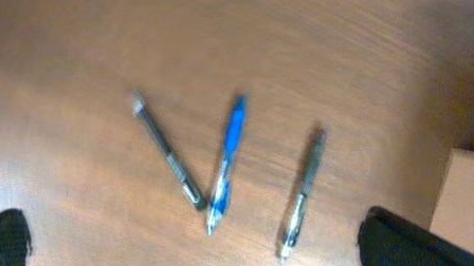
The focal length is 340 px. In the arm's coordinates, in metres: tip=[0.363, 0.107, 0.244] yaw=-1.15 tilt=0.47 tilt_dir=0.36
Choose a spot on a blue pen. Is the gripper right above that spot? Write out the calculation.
Blue pen: pixel (221, 192)
Going straight down, the gripper lands at: (191, 141)
Error right in the picture ≈ 0.030 m
Error up in the picture ≈ -0.052 m
Picture right, in the arm's axes = (cos(yaw), sin(yaw)) = (cos(-1.15), sin(-1.15)) = (0.408, -0.913)
Picture up, in the arm's axes = (-sin(yaw), cos(yaw)) = (0.913, 0.408)
Move = error right × picture right + error up × picture up = 0.030 × (0.408, -0.913) + (-0.052) × (0.913, 0.408) = (-0.035, -0.049) m
Target = tip + move = (0.363, 0.107) + (-0.035, -0.049) = (0.328, 0.058) m
Distance to move = √((-0.035)² + (-0.049)²) = 0.060 m
Lined up (within 0.02 m)? 0.060 ≥ 0.02, so no
